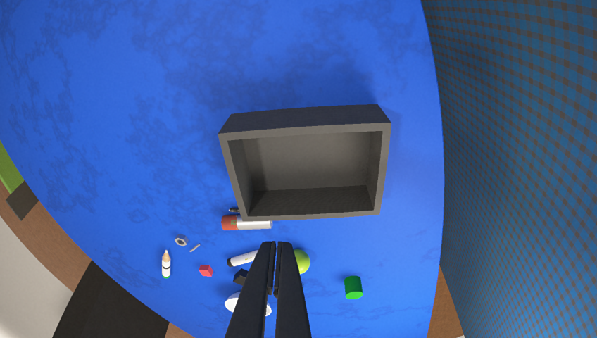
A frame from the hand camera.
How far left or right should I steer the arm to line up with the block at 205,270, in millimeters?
162 mm to the left.
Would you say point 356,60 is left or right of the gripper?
Right.
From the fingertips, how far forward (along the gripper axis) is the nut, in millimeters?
Around 169 mm.
